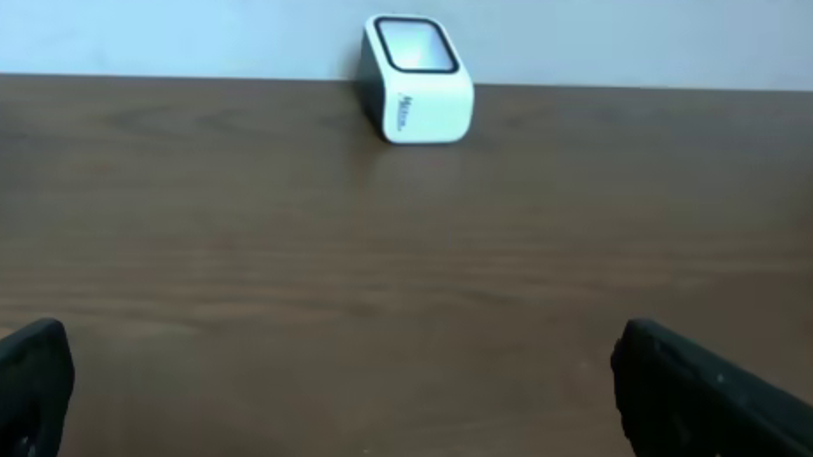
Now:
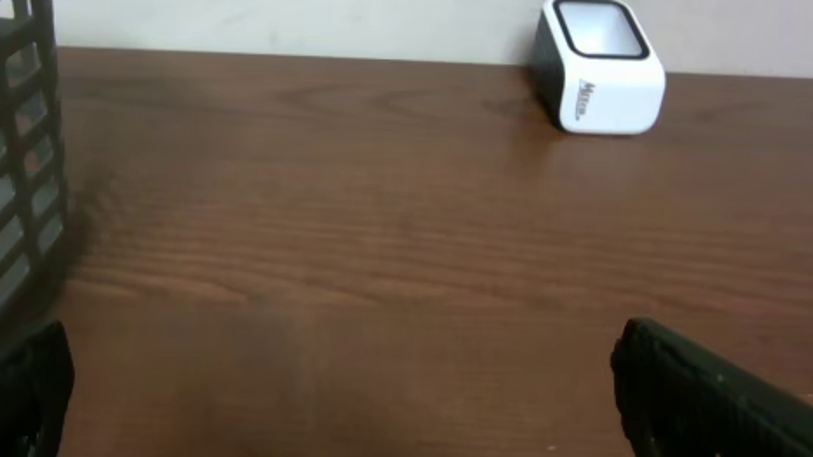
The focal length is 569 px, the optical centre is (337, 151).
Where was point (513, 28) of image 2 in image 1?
[341, 46]
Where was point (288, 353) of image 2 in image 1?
[101, 395]
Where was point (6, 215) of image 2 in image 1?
out of view
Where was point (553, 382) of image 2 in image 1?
[373, 387]
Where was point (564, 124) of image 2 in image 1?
[388, 136]
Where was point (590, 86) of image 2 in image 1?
[408, 99]
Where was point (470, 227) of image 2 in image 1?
[297, 242]
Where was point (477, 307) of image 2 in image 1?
[302, 322]
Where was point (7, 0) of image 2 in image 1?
out of view
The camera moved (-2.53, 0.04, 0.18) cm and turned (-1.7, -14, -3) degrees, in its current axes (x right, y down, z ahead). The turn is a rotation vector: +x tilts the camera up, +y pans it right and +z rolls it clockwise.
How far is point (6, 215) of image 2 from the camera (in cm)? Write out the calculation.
Match in image 1: out of view, so can't triangulate
Depth by eye ≈ 24.2 cm
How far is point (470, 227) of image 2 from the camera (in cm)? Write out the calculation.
Match in image 1: (297, 242)
Lens distortion: small
With the camera's turn undone = (297, 242) rotated by (1.7, 14, 3) degrees = (433, 227)
Parallax in x = 433 - 470 = -37 px
Pixels from centre = 433 - 337 = 96 px
Depth = (focal length · move right - pixels from centre · move ahead) / parallax = (569 · (-2.53) - 96 · 0.18) / (-37) = (-1439.57 - 17.28) / (-37) = -1456.85 / (-37) = 39.4 cm
